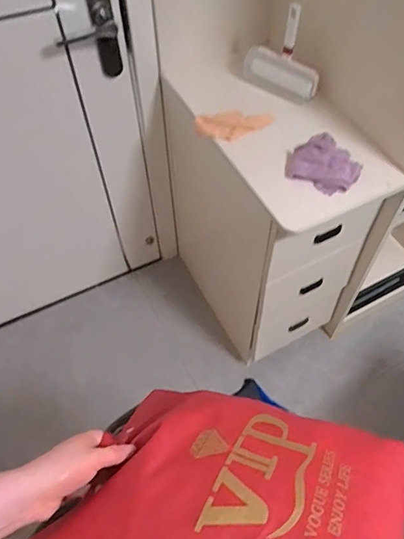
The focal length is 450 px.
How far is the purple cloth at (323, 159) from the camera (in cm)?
95.5
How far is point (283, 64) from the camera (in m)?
0.987
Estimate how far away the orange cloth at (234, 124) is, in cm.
103.1
